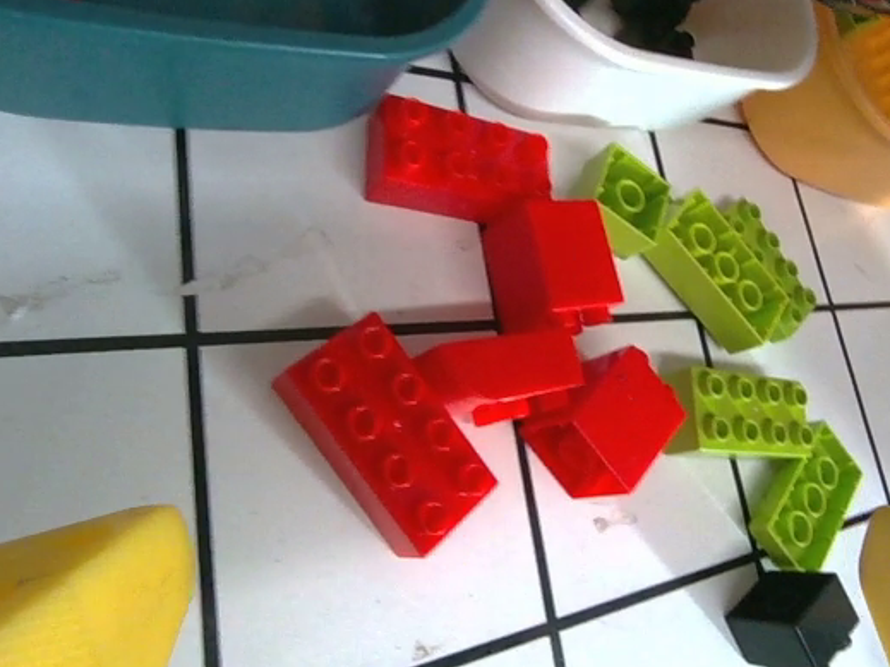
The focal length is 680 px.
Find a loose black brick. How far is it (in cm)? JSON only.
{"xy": [794, 624], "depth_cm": 22.6}
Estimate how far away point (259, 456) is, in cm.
18.6
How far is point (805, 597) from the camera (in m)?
0.24
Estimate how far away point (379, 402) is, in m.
0.19
